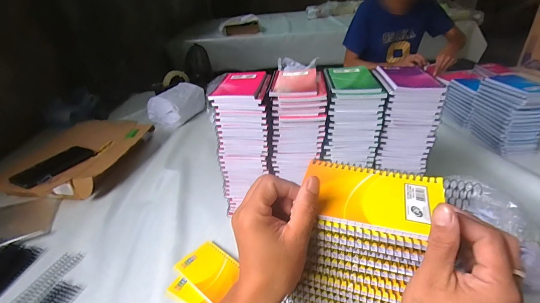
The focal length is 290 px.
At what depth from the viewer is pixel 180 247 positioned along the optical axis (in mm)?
591

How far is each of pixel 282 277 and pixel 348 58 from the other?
1.330m

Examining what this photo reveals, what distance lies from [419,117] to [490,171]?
371 mm

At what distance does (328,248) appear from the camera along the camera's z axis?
10.58 inches

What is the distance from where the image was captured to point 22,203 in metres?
0.715

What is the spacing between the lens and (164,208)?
66.8 cm

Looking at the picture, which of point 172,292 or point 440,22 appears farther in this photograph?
point 440,22

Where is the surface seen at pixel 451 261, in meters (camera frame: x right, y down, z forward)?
(0.129, 0.078, 0.206)

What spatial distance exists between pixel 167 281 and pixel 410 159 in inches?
19.25

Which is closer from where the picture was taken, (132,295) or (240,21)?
(132,295)

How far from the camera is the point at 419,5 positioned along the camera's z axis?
133.0 centimetres

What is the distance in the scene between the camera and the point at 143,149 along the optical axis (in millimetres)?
886

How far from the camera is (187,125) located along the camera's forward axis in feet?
3.325

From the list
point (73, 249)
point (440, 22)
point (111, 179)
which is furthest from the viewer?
point (440, 22)

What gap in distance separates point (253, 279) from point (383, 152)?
0.388 metres

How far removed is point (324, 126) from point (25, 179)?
72.2cm

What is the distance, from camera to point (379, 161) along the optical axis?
54.8 centimetres

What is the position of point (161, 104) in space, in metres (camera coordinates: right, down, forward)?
(-0.368, -0.159, 0.984)

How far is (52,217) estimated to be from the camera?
0.688 meters

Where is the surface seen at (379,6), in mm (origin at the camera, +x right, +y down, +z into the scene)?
(485, -640, 1280)

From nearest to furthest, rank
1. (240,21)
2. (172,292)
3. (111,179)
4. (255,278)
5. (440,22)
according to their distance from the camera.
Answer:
(255,278) → (172,292) → (111,179) → (440,22) → (240,21)

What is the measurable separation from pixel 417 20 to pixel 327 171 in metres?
1.393
